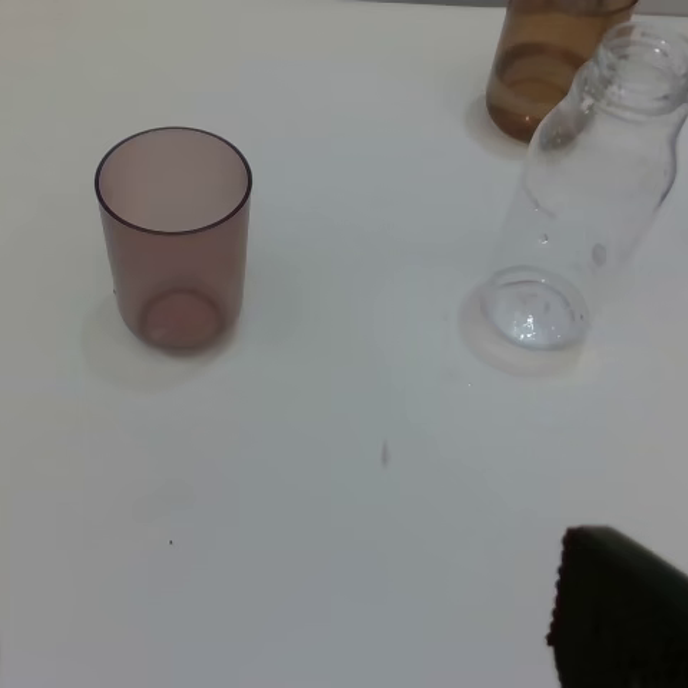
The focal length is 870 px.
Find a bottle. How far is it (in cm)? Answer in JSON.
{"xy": [598, 178], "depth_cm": 37.1}
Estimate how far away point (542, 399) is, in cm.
42.6
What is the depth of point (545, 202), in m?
0.386
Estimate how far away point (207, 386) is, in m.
0.427
